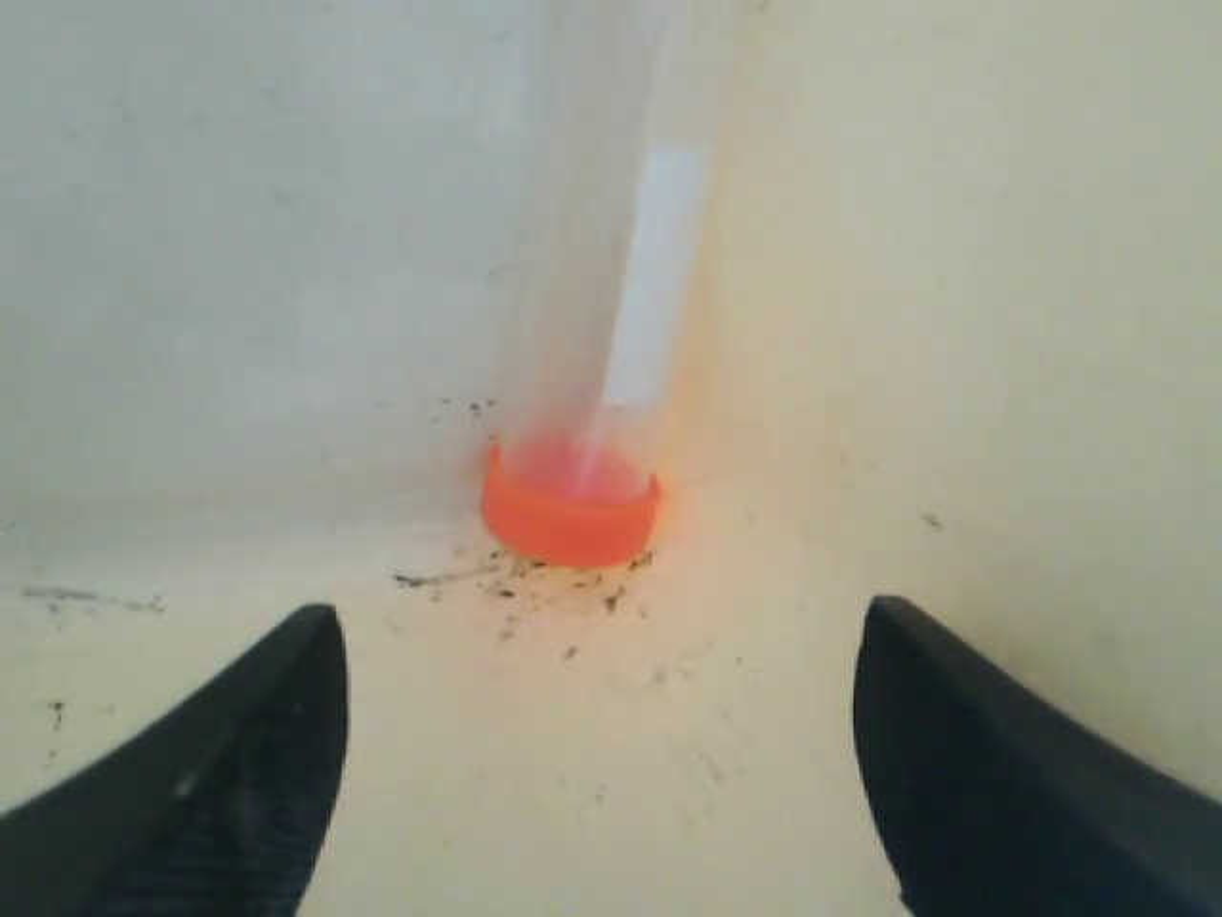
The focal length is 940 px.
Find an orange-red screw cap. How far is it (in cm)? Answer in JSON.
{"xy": [566, 507], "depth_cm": 19.6}
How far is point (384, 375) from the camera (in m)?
0.17
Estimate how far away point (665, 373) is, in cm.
19.3
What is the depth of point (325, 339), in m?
0.17
